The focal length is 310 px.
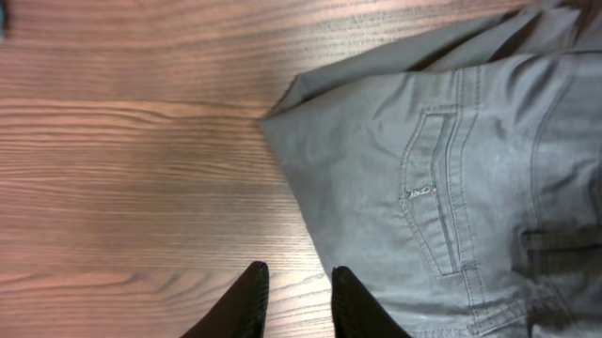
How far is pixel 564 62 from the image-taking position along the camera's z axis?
0.657ft

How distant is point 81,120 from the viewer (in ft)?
0.818

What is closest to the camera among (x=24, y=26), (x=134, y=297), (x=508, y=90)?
(x=508, y=90)

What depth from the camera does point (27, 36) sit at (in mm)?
230

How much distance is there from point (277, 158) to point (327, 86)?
7.2 centimetres

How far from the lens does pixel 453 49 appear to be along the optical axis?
0.793 feet

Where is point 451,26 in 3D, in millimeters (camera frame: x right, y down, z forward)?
(117, -112, 238)

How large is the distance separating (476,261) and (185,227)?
0.245 meters

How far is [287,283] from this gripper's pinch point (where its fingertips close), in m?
0.221

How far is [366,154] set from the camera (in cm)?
20.9

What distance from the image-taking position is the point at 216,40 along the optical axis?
23.6 centimetres

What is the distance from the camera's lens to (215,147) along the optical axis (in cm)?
25.9

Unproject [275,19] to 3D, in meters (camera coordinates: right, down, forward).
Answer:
(-0.021, -0.115, 0.232)

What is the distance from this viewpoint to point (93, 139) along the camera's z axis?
0.833 ft

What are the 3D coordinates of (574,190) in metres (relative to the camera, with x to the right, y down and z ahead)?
(0.204, 0.015, 0.227)

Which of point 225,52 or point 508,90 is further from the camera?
point 225,52

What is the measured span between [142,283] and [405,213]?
0.838 feet

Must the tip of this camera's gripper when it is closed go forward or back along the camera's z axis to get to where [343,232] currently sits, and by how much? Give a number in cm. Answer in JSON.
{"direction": "forward", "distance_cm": 13.1}

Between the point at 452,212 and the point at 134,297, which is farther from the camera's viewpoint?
the point at 134,297

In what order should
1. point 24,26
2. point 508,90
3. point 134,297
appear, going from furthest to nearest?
point 134,297 → point 24,26 → point 508,90

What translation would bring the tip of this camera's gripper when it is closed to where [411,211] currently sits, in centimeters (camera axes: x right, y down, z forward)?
(7.8, -0.4, 12.1)

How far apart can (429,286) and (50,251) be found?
336 mm

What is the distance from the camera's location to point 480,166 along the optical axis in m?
0.215

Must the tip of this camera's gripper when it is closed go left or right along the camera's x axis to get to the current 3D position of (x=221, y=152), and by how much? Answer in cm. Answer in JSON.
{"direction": "left", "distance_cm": 6.8}

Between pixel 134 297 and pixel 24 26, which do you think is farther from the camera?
pixel 134 297

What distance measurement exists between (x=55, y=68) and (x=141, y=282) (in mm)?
202

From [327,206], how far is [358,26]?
0.140m
